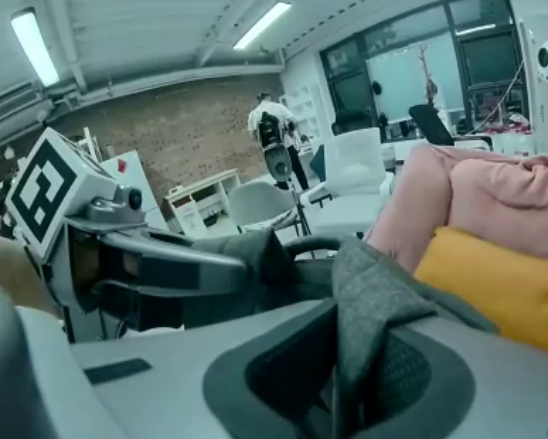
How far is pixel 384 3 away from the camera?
200.9 cm

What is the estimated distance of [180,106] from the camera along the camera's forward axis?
3632 millimetres

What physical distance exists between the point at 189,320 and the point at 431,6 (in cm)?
431.1

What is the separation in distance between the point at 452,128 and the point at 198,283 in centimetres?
392.6

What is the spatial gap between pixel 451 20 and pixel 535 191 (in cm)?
381.4

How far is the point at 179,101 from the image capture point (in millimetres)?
3593

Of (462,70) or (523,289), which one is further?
(462,70)

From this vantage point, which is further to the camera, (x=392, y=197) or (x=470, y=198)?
(x=392, y=197)

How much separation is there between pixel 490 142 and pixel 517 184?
1541 mm

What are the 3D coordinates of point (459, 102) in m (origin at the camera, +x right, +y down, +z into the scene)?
(2.769, -1.838, 2.163)

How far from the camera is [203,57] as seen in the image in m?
3.156

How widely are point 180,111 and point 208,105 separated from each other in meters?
0.543

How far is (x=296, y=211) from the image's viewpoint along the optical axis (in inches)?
65.88

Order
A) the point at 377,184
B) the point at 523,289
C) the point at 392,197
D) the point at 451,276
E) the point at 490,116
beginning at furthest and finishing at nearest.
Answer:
1. the point at 490,116
2. the point at 377,184
3. the point at 392,197
4. the point at 451,276
5. the point at 523,289

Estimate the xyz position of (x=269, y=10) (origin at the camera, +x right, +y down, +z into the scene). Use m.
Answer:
(-0.252, -2.438, 1.939)

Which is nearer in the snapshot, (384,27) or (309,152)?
(384,27)

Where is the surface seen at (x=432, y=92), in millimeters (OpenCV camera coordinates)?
(1865, -1590, 1853)

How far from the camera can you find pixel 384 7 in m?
2.065

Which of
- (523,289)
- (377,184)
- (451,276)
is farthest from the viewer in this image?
(377,184)

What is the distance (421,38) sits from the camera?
2123mm

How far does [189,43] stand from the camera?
2.860 meters

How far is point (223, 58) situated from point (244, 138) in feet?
5.333

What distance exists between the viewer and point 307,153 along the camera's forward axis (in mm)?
4288
